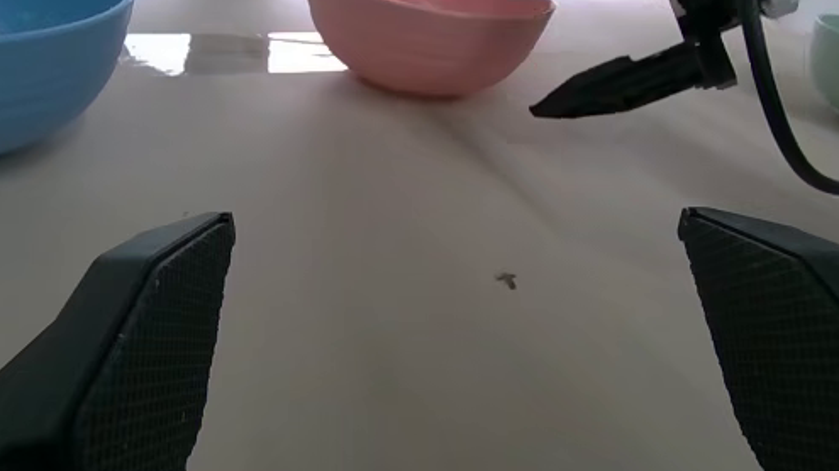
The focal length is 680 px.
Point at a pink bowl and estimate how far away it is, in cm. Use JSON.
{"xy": [419, 22], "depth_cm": 28.3}
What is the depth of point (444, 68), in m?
0.302
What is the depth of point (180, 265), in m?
0.080
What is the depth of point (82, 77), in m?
0.208
